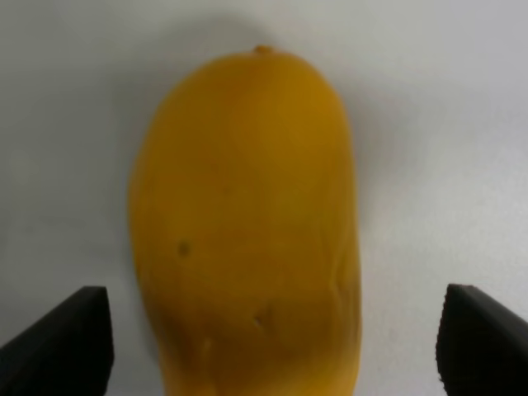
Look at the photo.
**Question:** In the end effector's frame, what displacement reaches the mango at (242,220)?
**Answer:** Left by 0.009 meters, up by 0.027 meters, forward by 0.004 meters.

